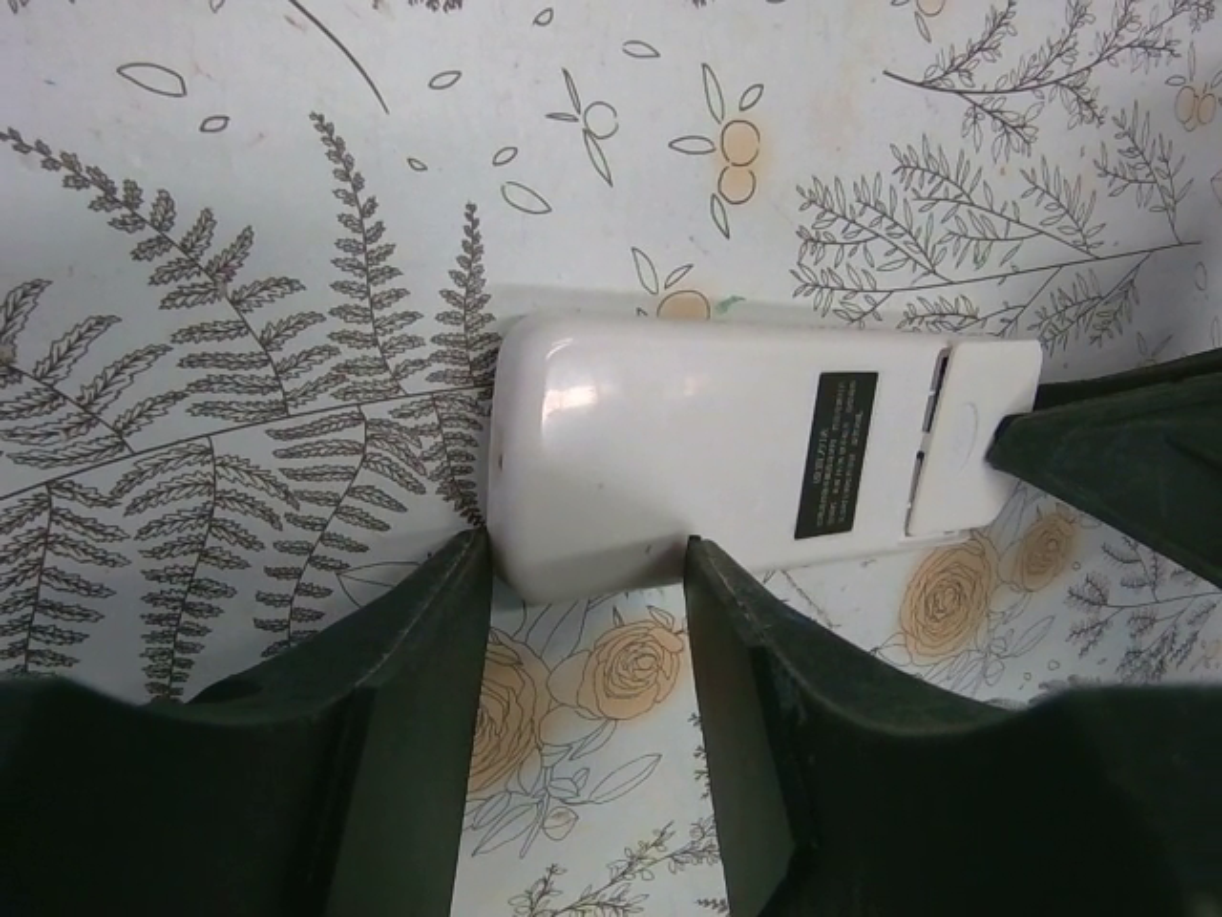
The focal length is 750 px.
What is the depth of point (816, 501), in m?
0.16
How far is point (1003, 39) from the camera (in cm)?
17.4
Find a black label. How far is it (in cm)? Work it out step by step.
Location: (846, 392)
Opposite edges: (823, 534), (849, 373)
Span in pixels = √((849 - 823)² + (534 - 373)²) = 163 px
True span ≈ 3.6 cm
Distance = focal length · true span / span in pixels = 750 · 3.6 / 163 = 16.6 cm
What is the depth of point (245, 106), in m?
0.12
